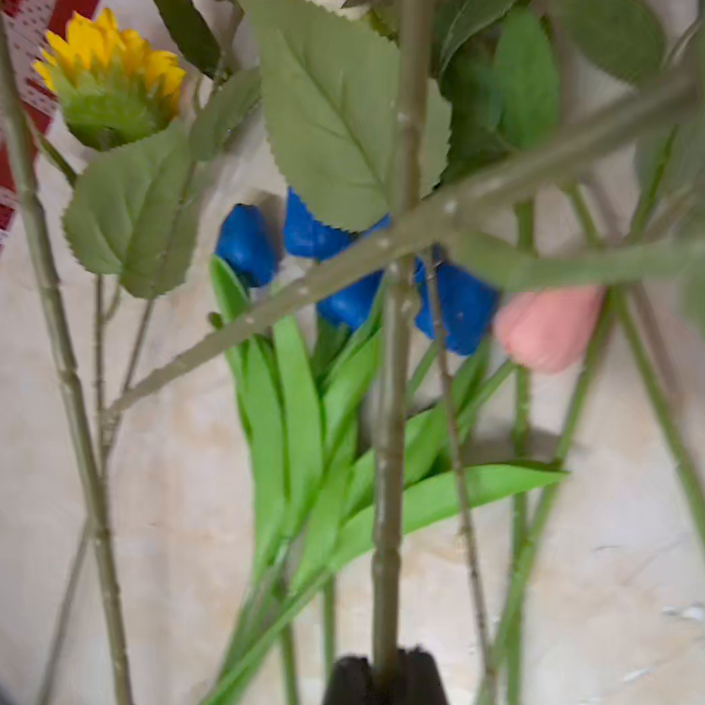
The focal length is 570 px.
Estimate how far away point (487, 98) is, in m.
0.242
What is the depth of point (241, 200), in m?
0.338
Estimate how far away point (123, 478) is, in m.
0.345
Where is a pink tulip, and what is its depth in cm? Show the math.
Location: (547, 327)
Edges: (496, 336), (595, 326)
Apparent size = √((595 − 496)² + (336 − 326)²) = 100 px
True size ≈ 3.7 cm
Depth = focal length × true size / apparent size = 570 × 3.7 / 100 = 21.1 cm
